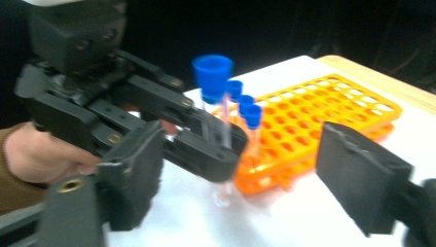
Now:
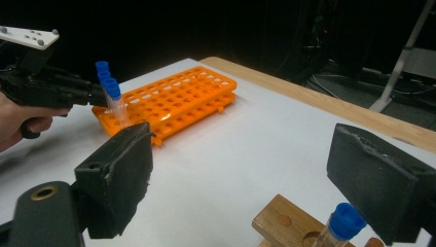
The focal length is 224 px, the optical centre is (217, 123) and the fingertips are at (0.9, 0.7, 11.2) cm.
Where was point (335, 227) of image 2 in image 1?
out of view
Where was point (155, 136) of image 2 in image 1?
[284, 176]
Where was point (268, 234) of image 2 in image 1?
out of view
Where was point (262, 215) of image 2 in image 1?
out of view
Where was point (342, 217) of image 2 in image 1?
out of view
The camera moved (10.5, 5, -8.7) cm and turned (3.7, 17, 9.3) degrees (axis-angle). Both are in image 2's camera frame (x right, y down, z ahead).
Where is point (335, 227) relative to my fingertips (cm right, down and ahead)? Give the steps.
Match in image 1: out of view, so can't triangulate
Depth by eye ≈ 13.1 cm
Right of the camera ≈ 7.0 cm
Down from the camera ≈ 6.2 cm
Offset = (right, down, depth) − fingertips = (7.0, 6.2, 13.1) − (0.9, 0.7, 11.2) = (6.1, 5.5, 1.9) cm
Between the fingers? no
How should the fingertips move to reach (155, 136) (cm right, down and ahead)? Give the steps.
Match in image 1: (284, 176)
Lens distortion: small
Without the rotation = (284, 176) rotated by (-3.7, -17, -9.3) degrees = (225, 183)
Parallax in x = 225 − 155 = 70 px
Pixels from centre = 225 − 217 = 8 px
Depth = (focal length × move right − pixels from centre × move ahead) ÷ parallax = (224 × 10.5 − 8 × (-8.7)) ÷ 70 = (2352 − (-69.6)) ÷ 70 = 2421.6 ÷ 70 = 34.6 cm
Right of the camera = (x − centre x) × depth ÷ focal length = (155 − 217) × 34.6 ÷ 224 = -9.6 cm
Down from the camera = (y − centre y) × depth ÷ focal length = (136 − 123) × 34.6 ÷ 224 = 2.0 cm
Offset = (right, down, depth) − fingertips = (-9.6, 2.0, 34.6) − (0.9, 0.7, 11.2) = (-10.5, 1.3, 23.4) cm
Between the fingers? no
